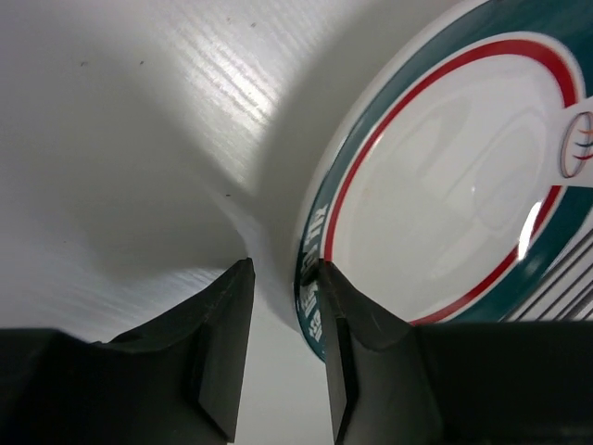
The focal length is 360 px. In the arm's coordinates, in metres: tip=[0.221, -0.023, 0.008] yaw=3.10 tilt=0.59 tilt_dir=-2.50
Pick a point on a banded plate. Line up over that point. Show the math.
Banded plate: at (435, 185)
Going straight down, the gripper lands at: (276, 259)
Error right in the picture ~ 0.072 m
Error up in the picture ~ 0.025 m
Picture right, in the arm's axes = (cos(yaw), sin(yaw)) = (cos(3.10), sin(3.10)) = (-0.999, 0.042)
Picture up, in the arm's axes = (-sin(yaw), cos(yaw)) = (-0.042, -0.999)
Move = error right * picture right + error up * picture up = 0.072 * (-0.999, 0.042) + 0.025 * (-0.042, -0.999) = (-0.073, -0.022) m
Goal = tip + move = (0.221, -0.023) + (-0.073, -0.022) = (0.148, -0.045) m
Distance to move = sqrt((-0.073)**2 + (-0.022)**2) = 0.076 m
Lined up before moving (within 0.02 m)? 0.076 >= 0.02, so no
